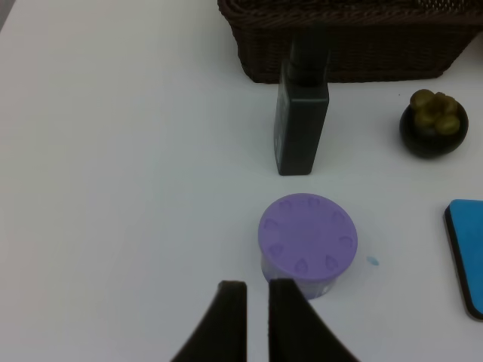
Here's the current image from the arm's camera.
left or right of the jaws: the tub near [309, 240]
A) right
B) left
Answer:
A
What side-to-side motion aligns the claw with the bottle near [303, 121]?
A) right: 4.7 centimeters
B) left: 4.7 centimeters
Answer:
A
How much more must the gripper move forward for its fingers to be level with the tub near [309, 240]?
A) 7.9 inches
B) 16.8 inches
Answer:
A
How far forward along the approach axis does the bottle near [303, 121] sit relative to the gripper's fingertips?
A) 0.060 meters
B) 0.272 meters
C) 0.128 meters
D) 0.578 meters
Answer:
B
